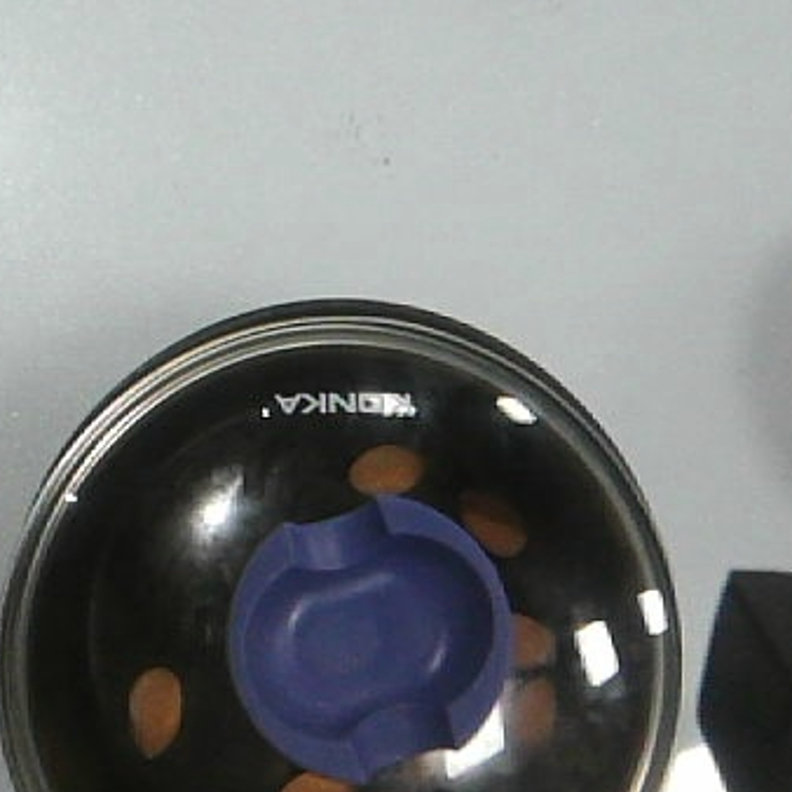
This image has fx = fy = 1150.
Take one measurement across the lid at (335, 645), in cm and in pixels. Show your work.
Real span ≈ 16.9 cm
Endpoints: (0, 649), (675, 642)
Span in the image = √((675 − 0)² + (649 − 642)²) = 675 px
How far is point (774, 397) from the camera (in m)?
0.410
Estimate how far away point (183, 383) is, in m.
0.293
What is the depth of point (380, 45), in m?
0.426
